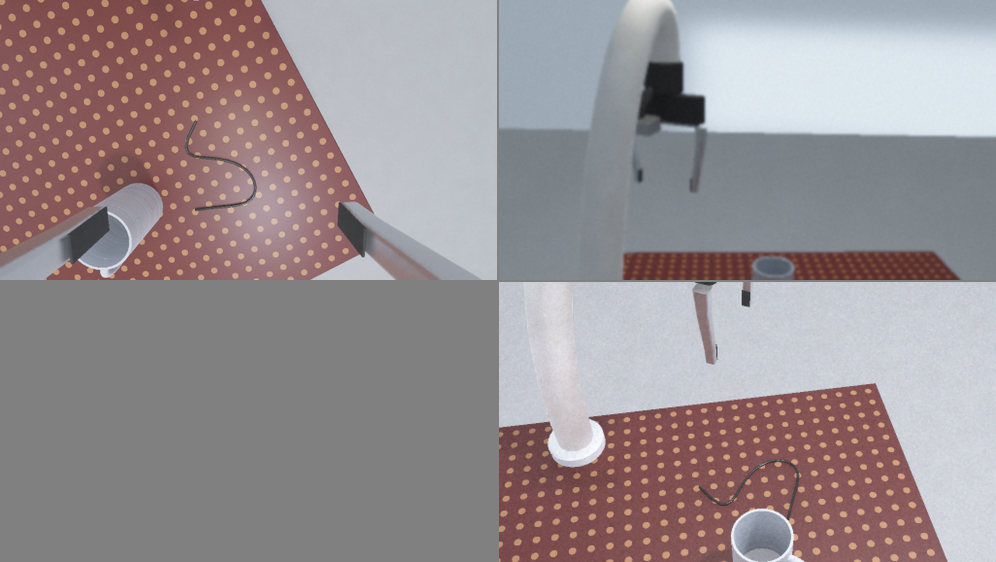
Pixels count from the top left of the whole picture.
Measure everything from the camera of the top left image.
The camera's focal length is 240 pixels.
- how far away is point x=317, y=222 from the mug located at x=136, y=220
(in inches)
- 11.0 inches
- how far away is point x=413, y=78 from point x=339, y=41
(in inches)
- 14.5 inches
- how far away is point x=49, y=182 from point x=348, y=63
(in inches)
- 42.7 inches
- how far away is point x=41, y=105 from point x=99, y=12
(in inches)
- 6.8 inches
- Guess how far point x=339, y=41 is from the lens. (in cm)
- 102.6 centimetres
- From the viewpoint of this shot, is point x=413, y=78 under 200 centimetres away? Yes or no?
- yes
